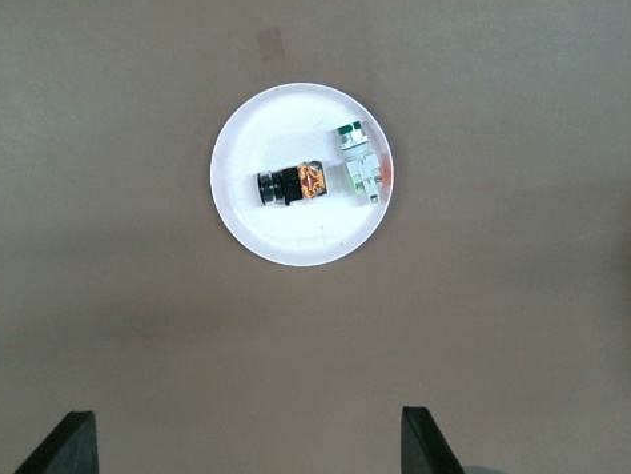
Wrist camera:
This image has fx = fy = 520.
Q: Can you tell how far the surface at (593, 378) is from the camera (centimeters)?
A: About 59.0 cm
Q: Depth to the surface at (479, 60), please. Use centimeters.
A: About 51.8 cm
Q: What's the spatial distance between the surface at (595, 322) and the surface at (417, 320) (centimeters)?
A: About 19.3 cm
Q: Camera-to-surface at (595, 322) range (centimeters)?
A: About 57.7 cm
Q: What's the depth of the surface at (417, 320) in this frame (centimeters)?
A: About 57.2 cm
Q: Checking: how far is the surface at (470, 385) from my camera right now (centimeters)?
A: About 58.9 cm
